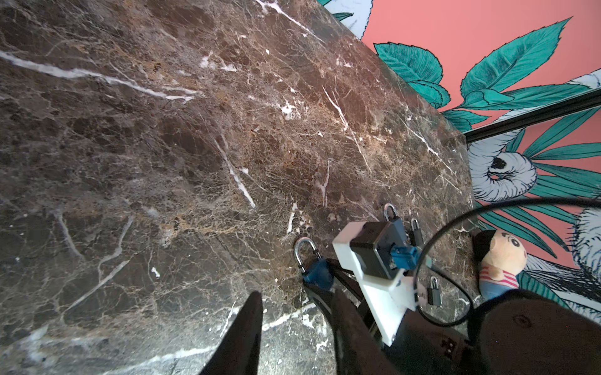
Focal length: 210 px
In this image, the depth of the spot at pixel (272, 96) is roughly 29.6 cm.
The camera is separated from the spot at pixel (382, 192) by 39.7 cm.
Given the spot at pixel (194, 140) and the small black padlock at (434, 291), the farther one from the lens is the small black padlock at (434, 291).
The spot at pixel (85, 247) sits 16.4 cm from the camera.
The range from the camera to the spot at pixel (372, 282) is 17.3 cm.
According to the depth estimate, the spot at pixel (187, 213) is 20.9 cm from the camera.
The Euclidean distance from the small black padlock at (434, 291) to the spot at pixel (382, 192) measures 21.4 cm.
